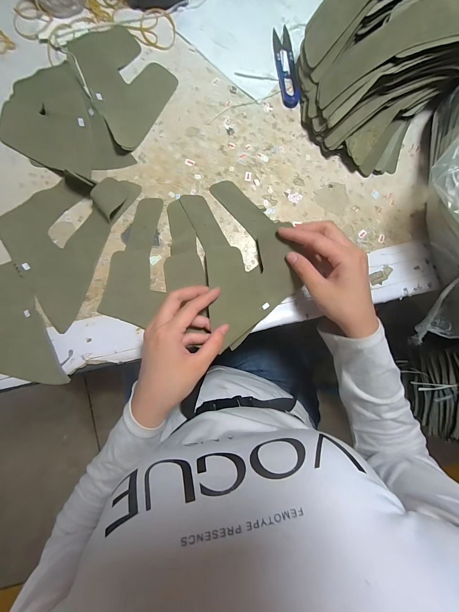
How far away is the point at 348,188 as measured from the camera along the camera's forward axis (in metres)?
0.33

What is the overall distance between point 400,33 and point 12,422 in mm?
1614

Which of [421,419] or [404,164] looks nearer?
[404,164]

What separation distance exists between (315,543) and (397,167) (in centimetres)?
40.0

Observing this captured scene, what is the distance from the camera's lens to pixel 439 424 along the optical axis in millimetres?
463

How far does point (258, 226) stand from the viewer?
0.32m

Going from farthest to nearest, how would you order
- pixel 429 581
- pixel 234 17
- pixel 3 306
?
pixel 234 17
pixel 3 306
pixel 429 581

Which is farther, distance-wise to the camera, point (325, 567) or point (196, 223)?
point (196, 223)

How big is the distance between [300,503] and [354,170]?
359mm

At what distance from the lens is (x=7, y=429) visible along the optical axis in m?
1.15

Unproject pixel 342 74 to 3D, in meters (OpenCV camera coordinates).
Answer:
(0.119, -0.243, 0.278)

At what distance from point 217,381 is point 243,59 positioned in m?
0.44

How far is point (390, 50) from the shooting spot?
0.25 meters

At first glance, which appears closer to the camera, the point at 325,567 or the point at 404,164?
the point at 325,567

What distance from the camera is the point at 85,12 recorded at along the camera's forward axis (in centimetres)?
32.3

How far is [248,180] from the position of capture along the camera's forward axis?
1.076ft

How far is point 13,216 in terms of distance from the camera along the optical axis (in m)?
0.31

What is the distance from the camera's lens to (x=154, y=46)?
1.077 ft

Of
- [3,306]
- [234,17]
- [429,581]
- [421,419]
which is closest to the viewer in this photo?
[429,581]

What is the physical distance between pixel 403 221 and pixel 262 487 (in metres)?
0.34

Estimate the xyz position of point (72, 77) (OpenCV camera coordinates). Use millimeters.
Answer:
(-187, -272, 316)

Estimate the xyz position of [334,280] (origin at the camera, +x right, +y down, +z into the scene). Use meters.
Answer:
(0.105, -0.025, 0.264)

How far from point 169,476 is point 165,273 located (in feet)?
0.67
